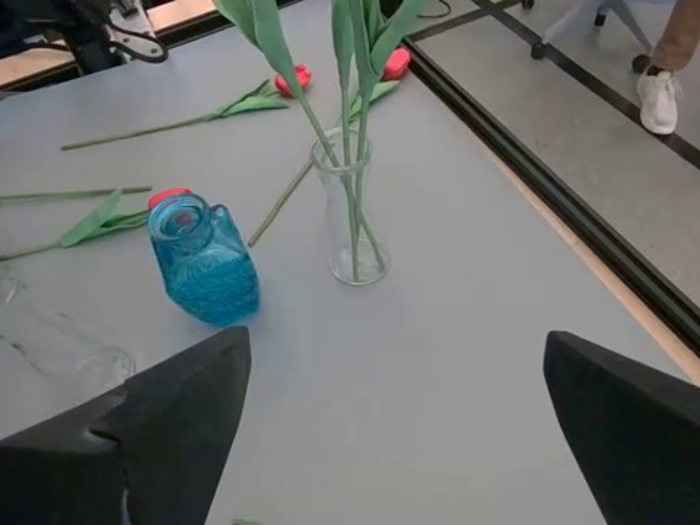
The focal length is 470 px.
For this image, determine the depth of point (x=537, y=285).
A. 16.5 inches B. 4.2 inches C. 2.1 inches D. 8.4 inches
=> A. 16.5 inches
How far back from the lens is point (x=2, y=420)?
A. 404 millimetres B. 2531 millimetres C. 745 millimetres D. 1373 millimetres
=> A. 404 millimetres
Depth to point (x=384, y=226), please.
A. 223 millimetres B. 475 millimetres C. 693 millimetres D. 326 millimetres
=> B. 475 millimetres
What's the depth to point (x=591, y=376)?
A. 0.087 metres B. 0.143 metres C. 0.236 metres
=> A. 0.087 metres
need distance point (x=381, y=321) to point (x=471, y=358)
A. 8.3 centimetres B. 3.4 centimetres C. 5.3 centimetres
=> A. 8.3 centimetres
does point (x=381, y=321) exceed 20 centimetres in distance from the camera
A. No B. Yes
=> B. Yes
